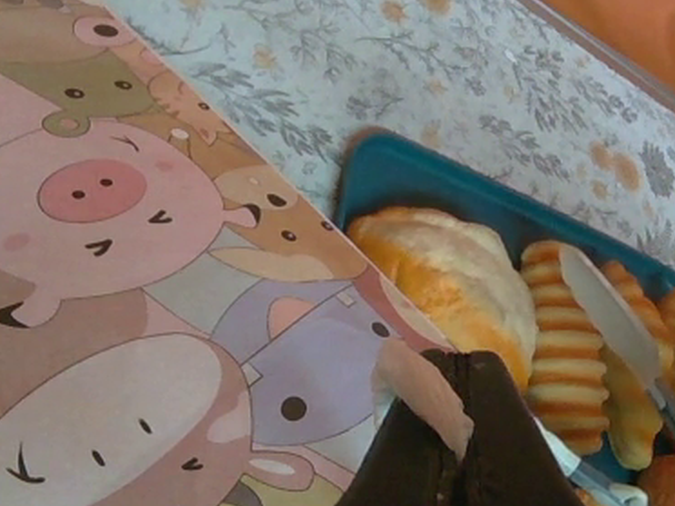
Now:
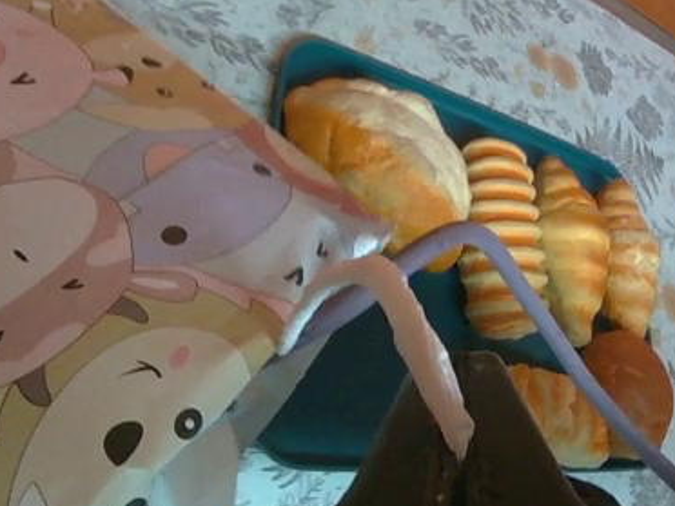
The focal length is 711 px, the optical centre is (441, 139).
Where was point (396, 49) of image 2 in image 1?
[461, 144]
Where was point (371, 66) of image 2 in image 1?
[436, 164]
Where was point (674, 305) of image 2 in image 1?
out of view
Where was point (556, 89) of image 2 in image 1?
[617, 190]
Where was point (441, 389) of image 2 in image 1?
on the gripper
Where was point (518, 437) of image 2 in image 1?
on the gripper
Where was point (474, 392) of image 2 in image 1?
on the gripper
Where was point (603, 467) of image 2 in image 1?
out of view
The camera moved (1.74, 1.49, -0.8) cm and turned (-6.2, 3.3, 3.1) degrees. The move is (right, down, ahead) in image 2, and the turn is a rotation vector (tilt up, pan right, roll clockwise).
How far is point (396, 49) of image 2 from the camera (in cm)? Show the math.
Same point in image 1: (461, 144)
Lens distortion: small
Without the rotation = (461, 144) rotated by (6.2, -3.3, -3.1) degrees = (418, 67)
Parallax in x = 418 - 396 = 22 px
Pixels from centre = 418 - 441 = -23 px
Depth = (focal length · move right - pixels from centre · move ahead) / parallax = (711 · 1.74 - (-23) · (-0.8)) / 22 = (1237.14 - 18.4) / 22 = 1218.74 / 22 = 55.4 cm
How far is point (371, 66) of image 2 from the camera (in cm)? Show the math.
Same point in image 1: (436, 164)
Lens distortion: small
Without the rotation = (436, 164) rotated by (6.2, -3.3, -3.1) degrees = (394, 88)
Parallax in x = 394 - 371 = 23 px
Pixels from centre = 394 - 441 = -47 px
Depth = (focal length · move right - pixels from centre · move ahead) / parallax = (711 · 1.74 - (-47) · (-0.8)) / 23 = (1237.14 - 37.6) / 23 = 1199.54 / 23 = 52.2 cm
